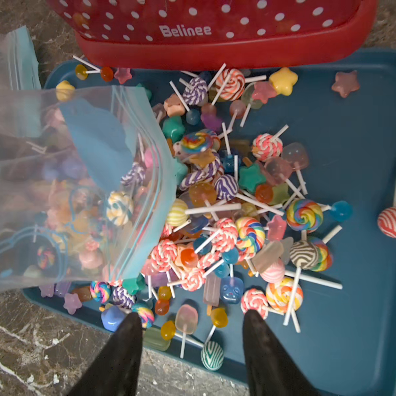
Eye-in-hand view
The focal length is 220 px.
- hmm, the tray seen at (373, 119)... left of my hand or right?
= right
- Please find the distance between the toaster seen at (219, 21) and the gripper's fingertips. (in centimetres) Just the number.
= 19
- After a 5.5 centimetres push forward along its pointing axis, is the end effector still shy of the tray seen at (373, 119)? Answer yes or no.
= Yes.
